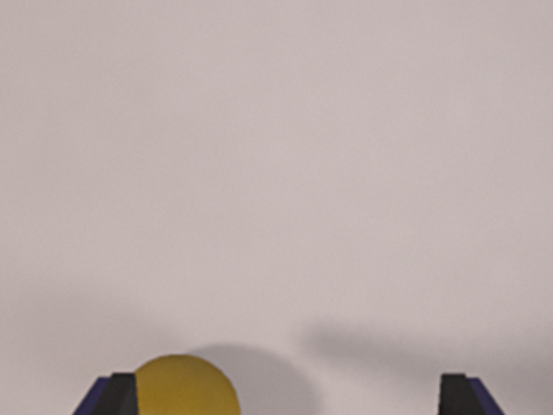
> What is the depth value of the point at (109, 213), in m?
I'd estimate 0.225 m.
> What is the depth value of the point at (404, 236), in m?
I'd estimate 0.223 m.
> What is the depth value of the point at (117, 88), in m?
I'd estimate 0.214 m.
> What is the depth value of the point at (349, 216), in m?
I'd estimate 0.222 m.
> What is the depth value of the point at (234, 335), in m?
I'd estimate 0.235 m.
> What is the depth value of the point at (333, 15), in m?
I'd estimate 0.206 m.
